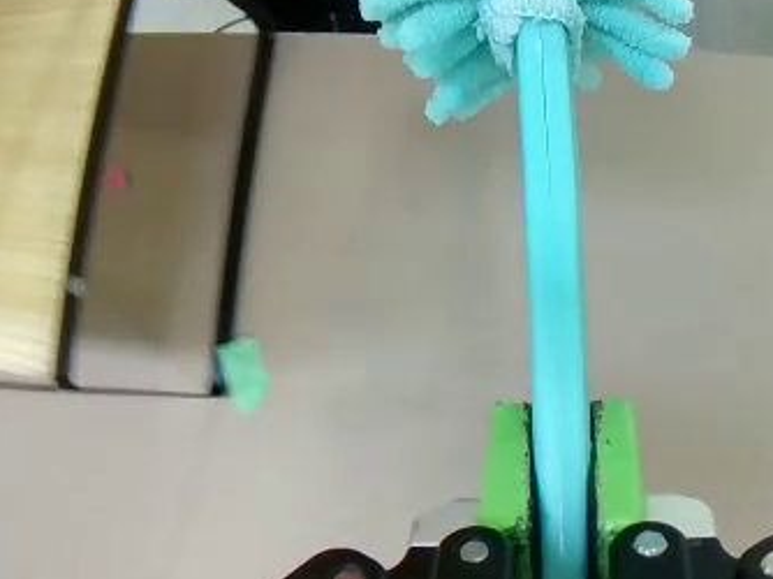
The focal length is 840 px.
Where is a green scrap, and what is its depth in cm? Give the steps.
Location: (239, 360)
Edges: (234, 339), (255, 408)
Size in the image = √((255 - 234)² + (408 - 339)²) = 72 px
True size ≈ 4.0 cm
Depth = focal length × true size / size in the image = 840 × 4.0 / 72 = 46.7 cm
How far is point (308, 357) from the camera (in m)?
0.442
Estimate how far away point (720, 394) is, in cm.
40.1
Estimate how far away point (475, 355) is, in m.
0.426
